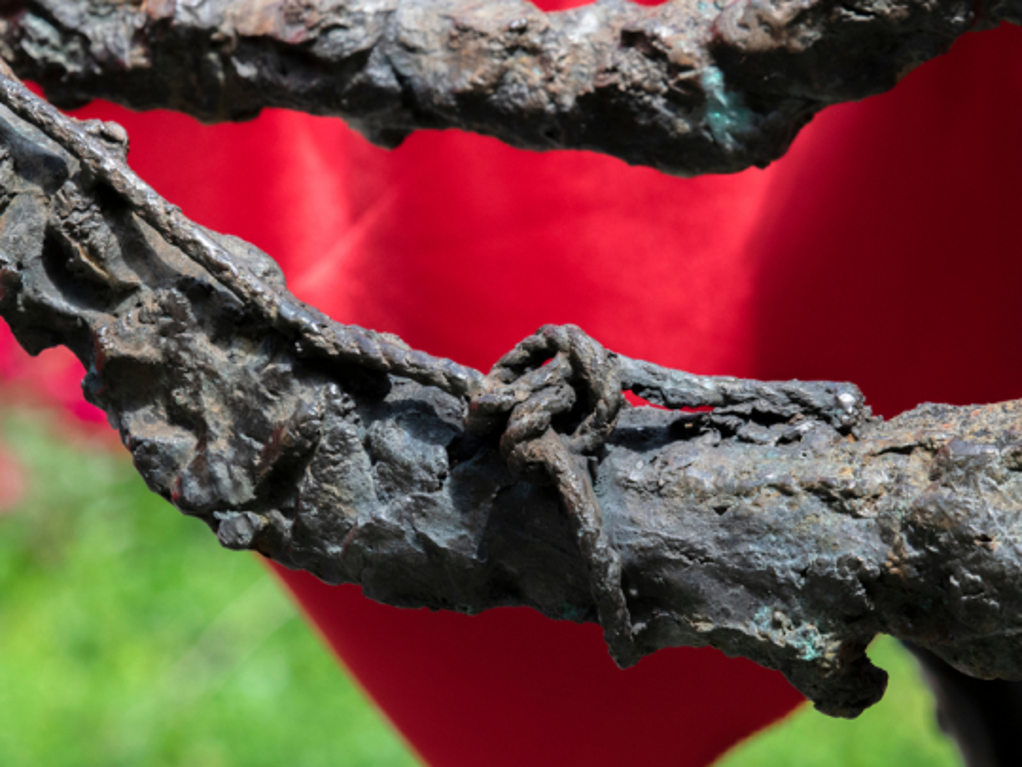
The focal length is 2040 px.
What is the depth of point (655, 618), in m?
0.637
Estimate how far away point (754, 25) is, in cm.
74.2
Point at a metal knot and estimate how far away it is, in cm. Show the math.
Position in the image: (557, 447)
Edges: (530, 338), (625, 663)
Size in pixels = √((625 − 530)² + (663 − 338)²) = 339 px
Physical size ≈ 10.5 cm
Depth = focal length × physical size / size in pixels = 2040 × 10.5 / 339 = 63.2 cm
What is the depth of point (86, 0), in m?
0.827
